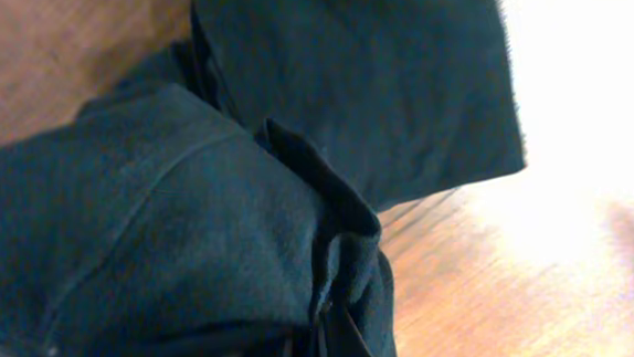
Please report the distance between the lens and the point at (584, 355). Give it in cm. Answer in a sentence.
I'd estimate 31.1 cm.
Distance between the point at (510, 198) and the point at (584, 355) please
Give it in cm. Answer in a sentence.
That's roughly 18.4 cm.
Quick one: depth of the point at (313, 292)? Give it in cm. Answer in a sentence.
I'd say 8.9 cm.
